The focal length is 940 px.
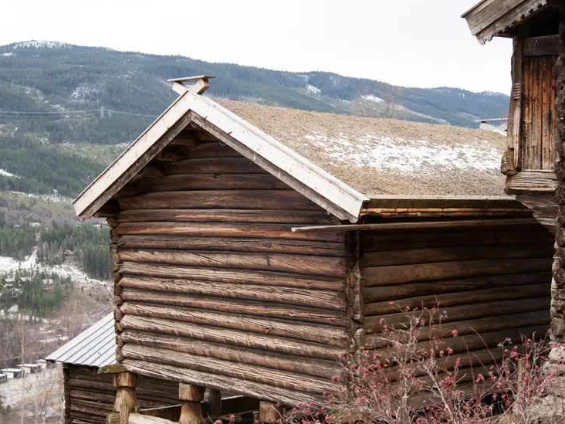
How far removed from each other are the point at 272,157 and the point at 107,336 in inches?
466

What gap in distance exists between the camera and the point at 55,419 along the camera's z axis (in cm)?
5230

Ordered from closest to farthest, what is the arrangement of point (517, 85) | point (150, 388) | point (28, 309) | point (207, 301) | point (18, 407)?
point (517, 85)
point (207, 301)
point (150, 388)
point (18, 407)
point (28, 309)

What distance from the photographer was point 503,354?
12.6 m

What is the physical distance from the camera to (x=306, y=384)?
1157 centimetres

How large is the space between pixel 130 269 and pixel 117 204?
3.30 feet

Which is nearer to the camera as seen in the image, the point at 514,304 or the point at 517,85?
the point at 517,85

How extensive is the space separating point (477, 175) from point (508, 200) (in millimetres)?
1116

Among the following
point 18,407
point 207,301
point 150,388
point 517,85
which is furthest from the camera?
point 18,407

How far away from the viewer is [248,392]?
12340 mm

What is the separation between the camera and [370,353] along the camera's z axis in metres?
11.1

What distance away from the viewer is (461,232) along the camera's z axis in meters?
12.5

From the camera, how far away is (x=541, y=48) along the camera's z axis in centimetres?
1064

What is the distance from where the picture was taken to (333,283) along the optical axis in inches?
445

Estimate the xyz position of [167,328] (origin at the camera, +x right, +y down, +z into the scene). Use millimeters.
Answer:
(-1686, 1702, 13754)

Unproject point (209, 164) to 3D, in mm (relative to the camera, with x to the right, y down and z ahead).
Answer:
(-1001, -657, 12962)

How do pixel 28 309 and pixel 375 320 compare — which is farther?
pixel 28 309

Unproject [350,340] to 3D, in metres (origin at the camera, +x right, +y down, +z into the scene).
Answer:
(0.80, 1.52, 11.07)

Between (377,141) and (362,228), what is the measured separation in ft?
9.54

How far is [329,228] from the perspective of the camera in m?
10.6

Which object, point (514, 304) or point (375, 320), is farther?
point (514, 304)

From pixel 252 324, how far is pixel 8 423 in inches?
1539

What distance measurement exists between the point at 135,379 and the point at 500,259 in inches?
233
